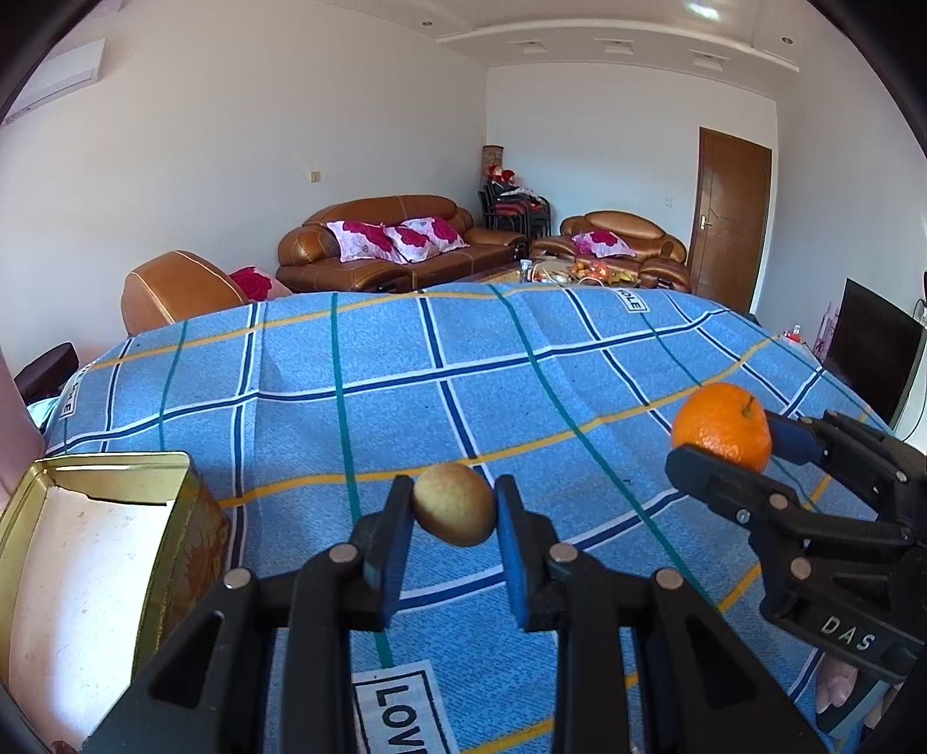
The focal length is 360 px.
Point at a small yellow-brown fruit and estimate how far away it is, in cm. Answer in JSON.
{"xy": [452, 501], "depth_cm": 10.3}
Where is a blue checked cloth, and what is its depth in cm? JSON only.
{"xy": [297, 404], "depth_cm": 24.6}
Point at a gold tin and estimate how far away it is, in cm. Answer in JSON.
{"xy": [194, 537], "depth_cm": 12.8}
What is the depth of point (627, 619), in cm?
6.1
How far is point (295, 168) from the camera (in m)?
2.050
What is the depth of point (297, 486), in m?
0.197
